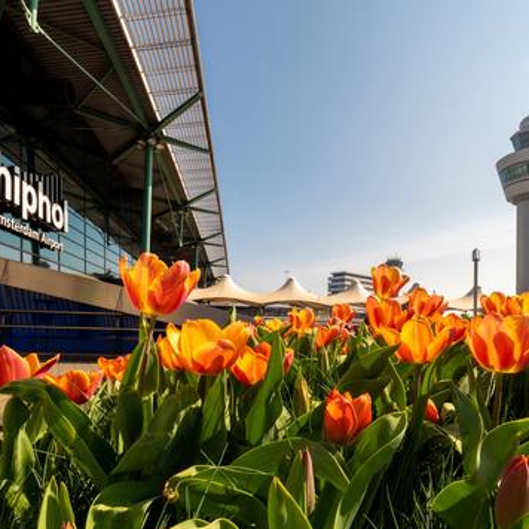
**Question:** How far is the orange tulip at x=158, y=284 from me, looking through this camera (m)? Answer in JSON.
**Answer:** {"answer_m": 0.495}

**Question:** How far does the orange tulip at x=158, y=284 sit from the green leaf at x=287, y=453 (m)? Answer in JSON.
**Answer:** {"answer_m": 0.201}

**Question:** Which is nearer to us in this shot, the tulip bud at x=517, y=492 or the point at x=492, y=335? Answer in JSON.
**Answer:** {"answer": "tulip bud at x=517, y=492"}

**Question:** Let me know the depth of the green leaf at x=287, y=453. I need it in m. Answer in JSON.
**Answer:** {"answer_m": 0.448}

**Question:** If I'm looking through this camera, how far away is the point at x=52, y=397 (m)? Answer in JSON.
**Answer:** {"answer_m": 0.458}

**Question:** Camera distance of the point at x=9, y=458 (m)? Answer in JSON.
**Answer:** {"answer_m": 0.475}

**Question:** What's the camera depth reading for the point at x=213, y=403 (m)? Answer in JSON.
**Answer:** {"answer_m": 0.468}

